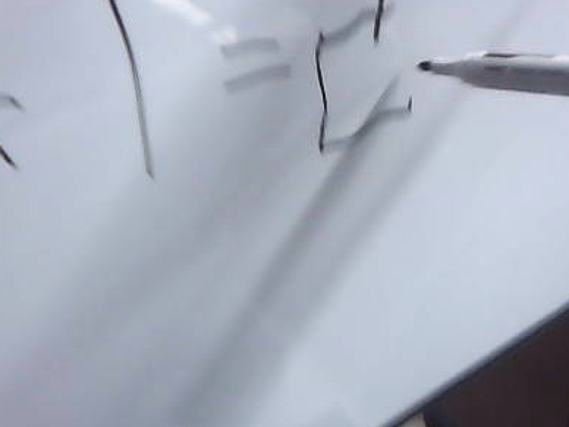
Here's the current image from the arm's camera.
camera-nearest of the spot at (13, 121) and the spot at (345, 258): the spot at (13, 121)
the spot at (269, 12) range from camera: 10.0 in
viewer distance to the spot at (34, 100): 8.8 in
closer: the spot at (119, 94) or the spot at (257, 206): the spot at (119, 94)
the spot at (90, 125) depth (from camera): 9.4 in
